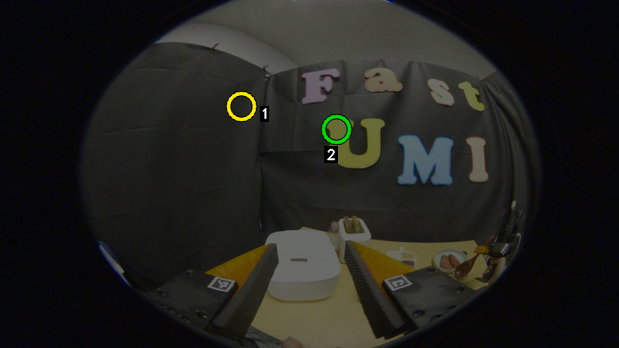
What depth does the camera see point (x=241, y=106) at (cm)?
94.2

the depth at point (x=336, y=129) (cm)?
90.5

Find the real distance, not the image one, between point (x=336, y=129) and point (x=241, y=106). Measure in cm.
71.6

